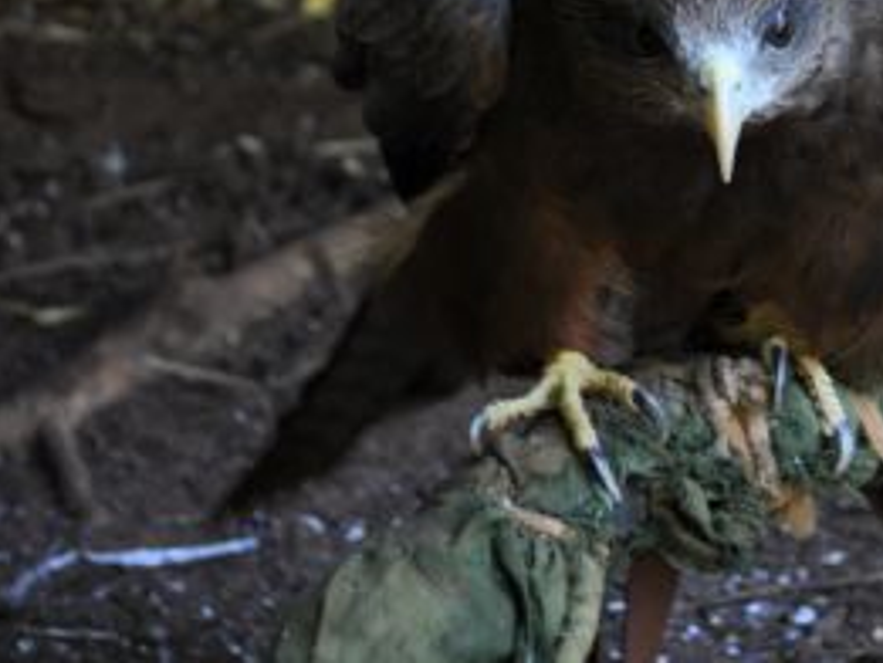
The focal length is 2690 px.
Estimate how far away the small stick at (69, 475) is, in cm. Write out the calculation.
Endpoints: (56, 418), (79, 520)
True size ≈ 19.9 cm
Size in pixels = √((79 − 56)² + (520 − 418)²) = 105 px
Distance = focal length × true size ÷ size in pixels = 2690 × 19.9 ÷ 105 = 509.8 cm
